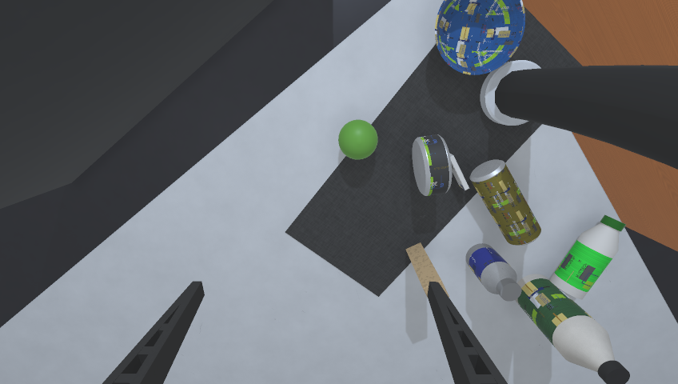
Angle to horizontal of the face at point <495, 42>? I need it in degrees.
54
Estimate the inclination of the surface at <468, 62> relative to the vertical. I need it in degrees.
35
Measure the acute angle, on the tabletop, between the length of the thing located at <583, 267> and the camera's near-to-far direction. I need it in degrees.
26
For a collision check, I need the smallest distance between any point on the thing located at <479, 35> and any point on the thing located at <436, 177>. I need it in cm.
8
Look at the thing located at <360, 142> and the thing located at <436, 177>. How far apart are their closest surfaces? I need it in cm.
5
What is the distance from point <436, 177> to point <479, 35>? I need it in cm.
21
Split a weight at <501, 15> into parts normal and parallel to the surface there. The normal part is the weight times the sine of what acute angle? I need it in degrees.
34
